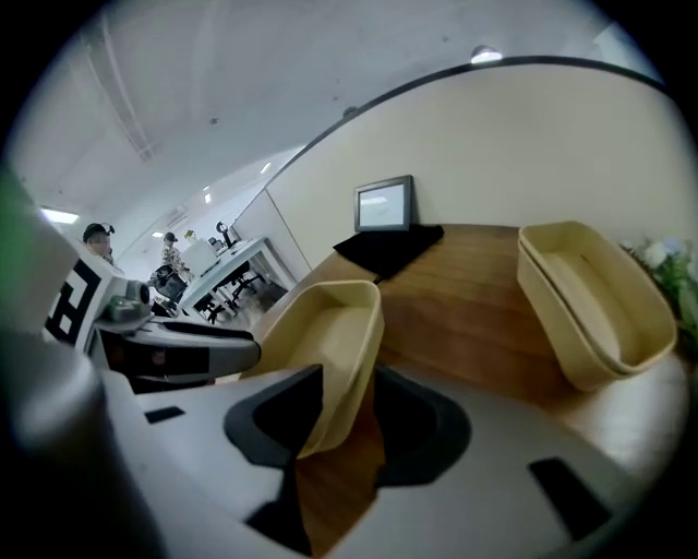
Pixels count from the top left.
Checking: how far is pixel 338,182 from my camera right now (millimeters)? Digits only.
402
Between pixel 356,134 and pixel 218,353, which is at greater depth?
pixel 356,134
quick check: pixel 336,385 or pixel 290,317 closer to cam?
pixel 336,385
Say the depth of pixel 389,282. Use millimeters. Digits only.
230
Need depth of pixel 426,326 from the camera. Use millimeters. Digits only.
154
